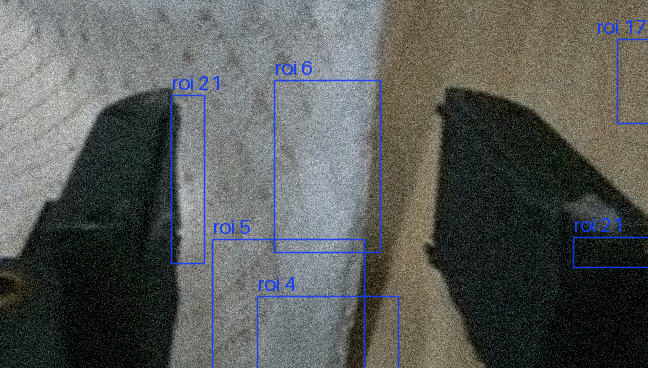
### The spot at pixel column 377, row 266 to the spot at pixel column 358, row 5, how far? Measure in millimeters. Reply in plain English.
Around 45 millimeters, point to point.

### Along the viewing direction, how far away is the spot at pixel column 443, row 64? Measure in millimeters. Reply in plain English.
Roughly 143 millimeters from the viewpoint.

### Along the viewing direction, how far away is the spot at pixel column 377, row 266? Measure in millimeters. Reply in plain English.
The spot at pixel column 377, row 266 sits about 122 millimeters away.

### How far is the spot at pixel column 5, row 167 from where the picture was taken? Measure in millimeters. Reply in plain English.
It's roughly 126 millimeters from the lens.

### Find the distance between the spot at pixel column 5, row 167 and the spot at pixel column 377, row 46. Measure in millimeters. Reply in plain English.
~64 millimeters

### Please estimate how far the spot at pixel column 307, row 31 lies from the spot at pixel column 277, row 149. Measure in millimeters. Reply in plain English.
22 millimeters

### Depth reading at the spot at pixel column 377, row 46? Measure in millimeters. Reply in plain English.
Somewhere near 133 millimeters.

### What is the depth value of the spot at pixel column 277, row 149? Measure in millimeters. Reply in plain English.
About 127 millimeters.

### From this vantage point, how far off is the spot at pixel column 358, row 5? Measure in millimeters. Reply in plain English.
I'd estimate 136 millimeters.

